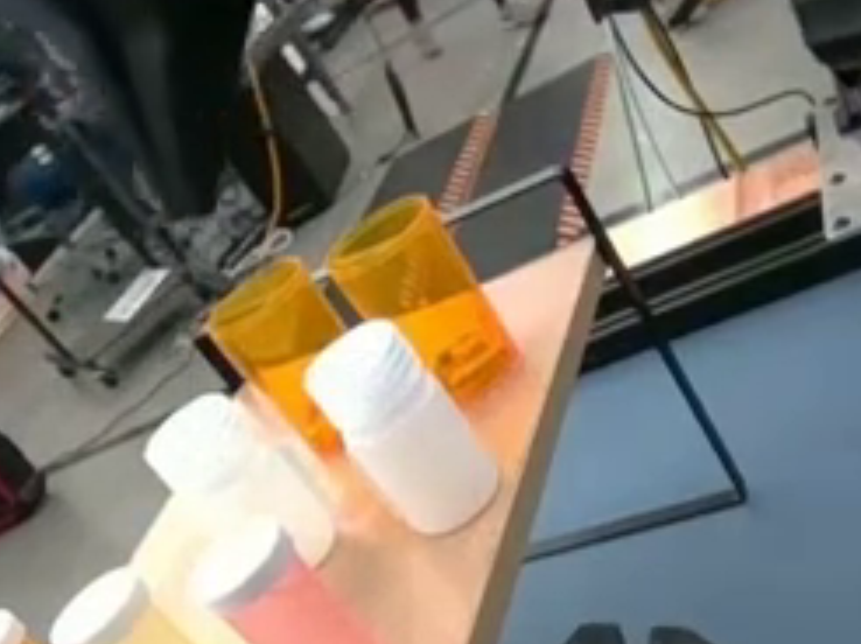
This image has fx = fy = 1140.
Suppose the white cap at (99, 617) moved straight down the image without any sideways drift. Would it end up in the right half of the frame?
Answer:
no
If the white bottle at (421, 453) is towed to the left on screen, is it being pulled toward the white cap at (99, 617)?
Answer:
yes
